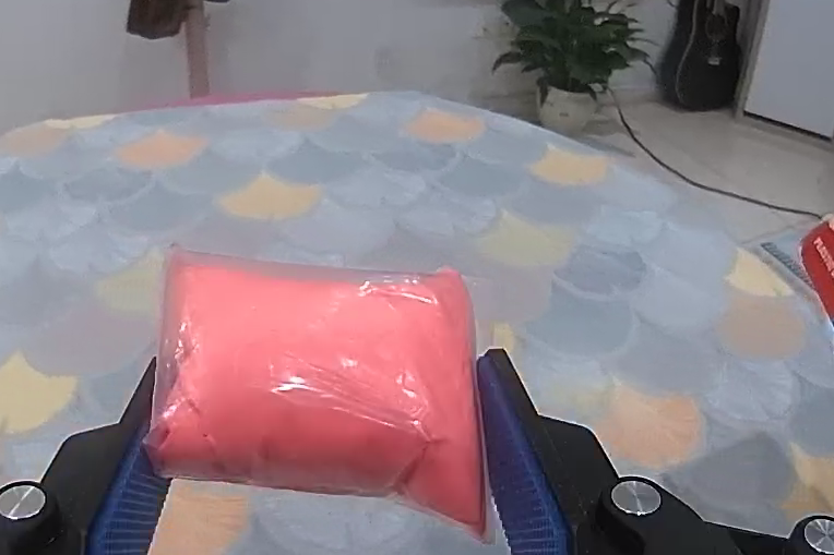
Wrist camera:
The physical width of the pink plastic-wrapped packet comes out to 5 centimeters.
